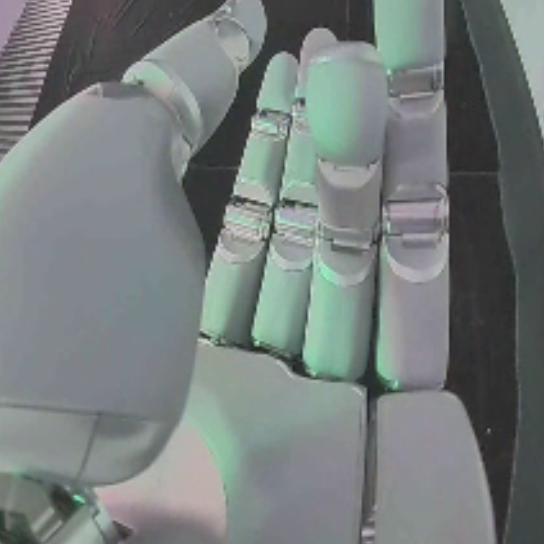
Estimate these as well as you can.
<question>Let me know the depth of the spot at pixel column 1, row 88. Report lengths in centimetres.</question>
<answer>The camera is 104.1 cm from the spot at pixel column 1, row 88.</answer>
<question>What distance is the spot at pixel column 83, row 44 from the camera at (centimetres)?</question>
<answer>It's about 98.5 cm away.</answer>
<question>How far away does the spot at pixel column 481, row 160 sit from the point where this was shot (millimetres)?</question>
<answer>Its depth is about 719 mm.</answer>
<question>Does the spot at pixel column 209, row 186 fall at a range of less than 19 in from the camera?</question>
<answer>Nope</answer>
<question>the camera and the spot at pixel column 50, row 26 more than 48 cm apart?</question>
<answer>Yep</answer>
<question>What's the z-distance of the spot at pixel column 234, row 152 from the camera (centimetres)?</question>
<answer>Estimated at 75.4 cm.</answer>
